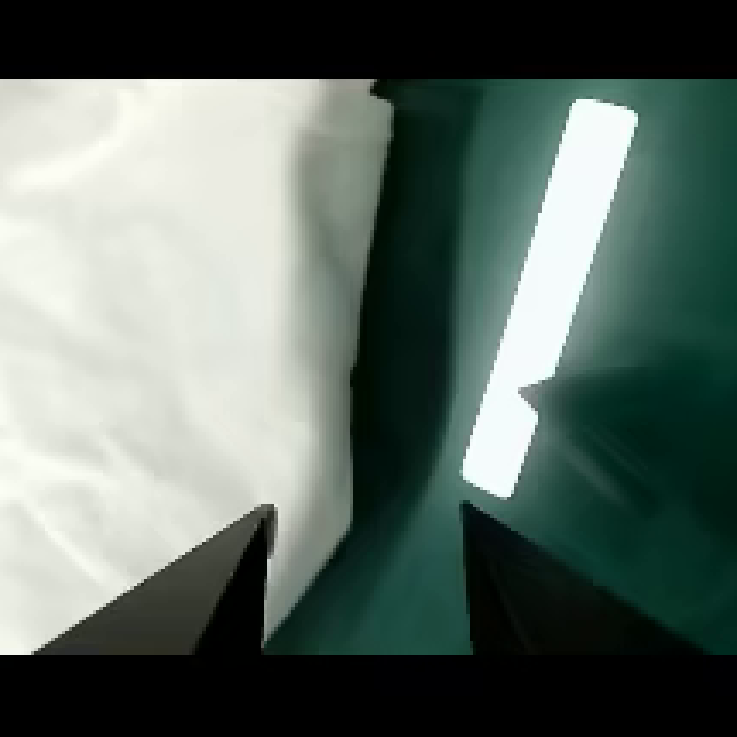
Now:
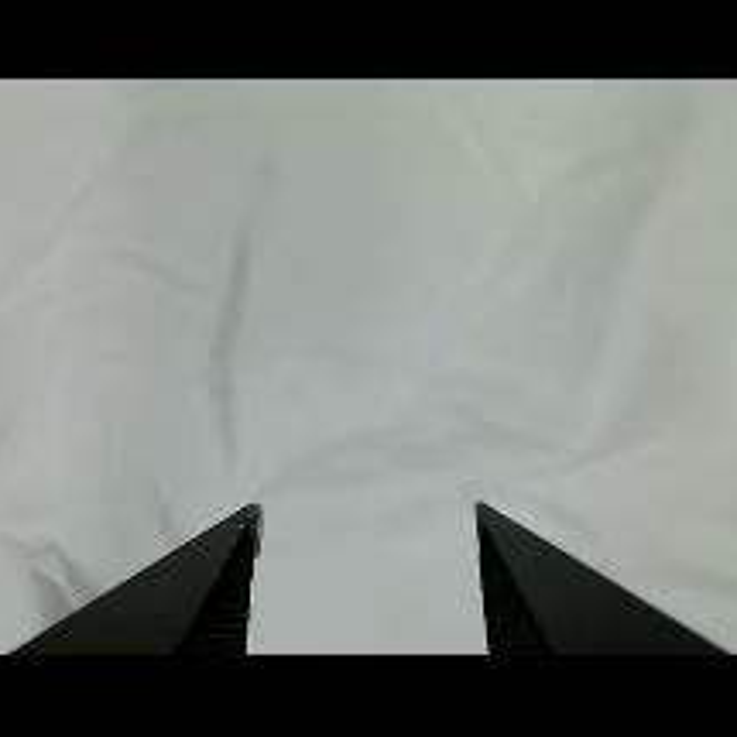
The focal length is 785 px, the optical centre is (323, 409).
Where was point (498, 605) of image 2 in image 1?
on the gripper
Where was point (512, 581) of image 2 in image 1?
on the gripper
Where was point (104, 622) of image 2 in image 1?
on the gripper
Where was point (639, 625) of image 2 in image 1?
on the gripper
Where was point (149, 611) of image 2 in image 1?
on the gripper
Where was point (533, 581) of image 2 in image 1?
on the gripper
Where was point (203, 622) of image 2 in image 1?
on the gripper
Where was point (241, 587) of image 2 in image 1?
on the gripper
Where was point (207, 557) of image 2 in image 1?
on the gripper
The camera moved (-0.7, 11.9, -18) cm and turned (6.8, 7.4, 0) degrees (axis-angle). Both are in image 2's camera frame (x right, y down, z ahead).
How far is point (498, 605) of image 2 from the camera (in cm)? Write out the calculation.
In image 1: it moves with the camera, so can't triangulate
Depth by eye: about 14.5 cm
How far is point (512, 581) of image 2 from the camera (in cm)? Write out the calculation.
In image 1: it moves with the camera, so can't triangulate
Depth by eye: about 13.4 cm
